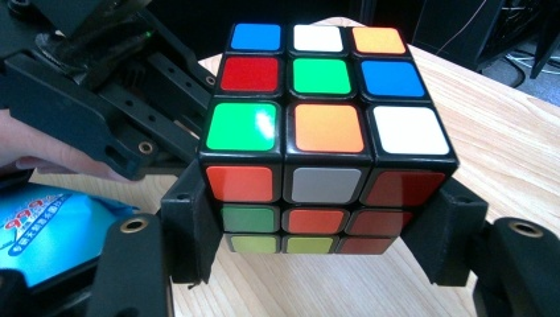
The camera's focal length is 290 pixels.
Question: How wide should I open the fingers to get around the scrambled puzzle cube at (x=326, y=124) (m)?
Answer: 0.049 meters

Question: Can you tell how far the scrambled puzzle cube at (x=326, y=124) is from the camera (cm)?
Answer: 5.9 centimeters

